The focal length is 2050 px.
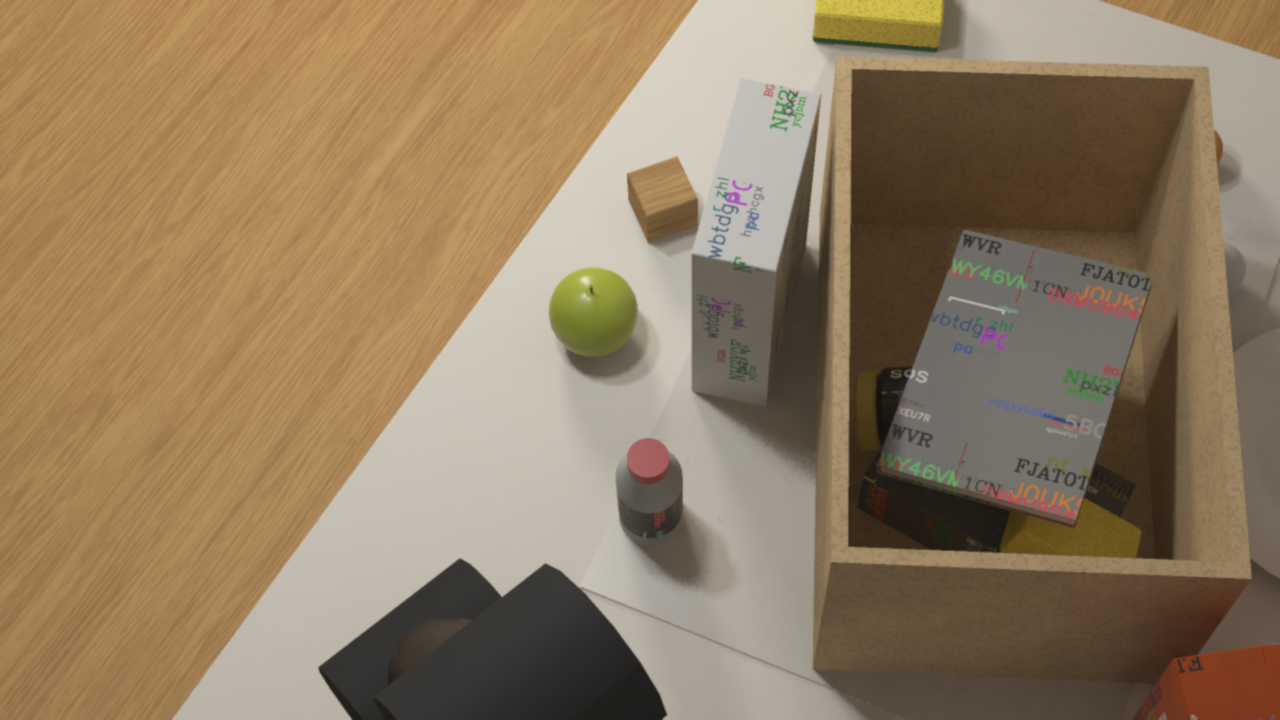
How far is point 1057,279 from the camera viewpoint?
144.1cm

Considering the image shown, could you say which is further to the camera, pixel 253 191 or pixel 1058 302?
pixel 253 191

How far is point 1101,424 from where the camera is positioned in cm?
137.9

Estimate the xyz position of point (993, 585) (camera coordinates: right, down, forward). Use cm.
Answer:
(22.5, 14.3, 130.3)

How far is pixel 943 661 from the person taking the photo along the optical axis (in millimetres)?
1447

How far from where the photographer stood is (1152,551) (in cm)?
150.8

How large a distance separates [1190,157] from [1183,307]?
105 mm

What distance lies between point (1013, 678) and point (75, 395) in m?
1.288

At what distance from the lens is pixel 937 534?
4.861 feet

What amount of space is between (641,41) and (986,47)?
2.955ft

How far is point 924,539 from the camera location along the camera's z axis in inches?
59.17

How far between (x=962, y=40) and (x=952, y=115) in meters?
0.246

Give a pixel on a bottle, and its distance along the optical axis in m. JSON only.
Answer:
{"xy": [649, 493], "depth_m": 1.447}

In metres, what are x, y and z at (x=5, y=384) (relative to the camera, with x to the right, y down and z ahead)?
(-0.732, 0.028, 2.365)

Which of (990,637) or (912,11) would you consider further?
(912,11)

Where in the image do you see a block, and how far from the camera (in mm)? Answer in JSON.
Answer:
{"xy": [662, 199], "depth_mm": 1606}

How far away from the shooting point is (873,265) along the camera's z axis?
5.311 ft

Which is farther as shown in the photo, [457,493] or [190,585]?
[190,585]

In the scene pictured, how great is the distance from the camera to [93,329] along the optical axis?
2393 mm
